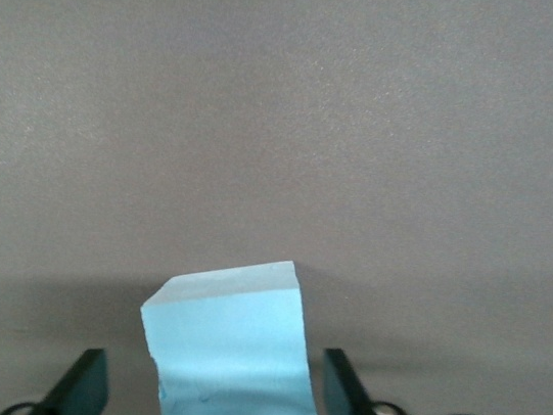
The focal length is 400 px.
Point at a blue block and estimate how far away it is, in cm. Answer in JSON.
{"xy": [224, 328], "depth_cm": 13.9}
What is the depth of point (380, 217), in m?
0.20
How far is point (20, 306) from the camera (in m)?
0.22
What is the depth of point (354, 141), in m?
0.20
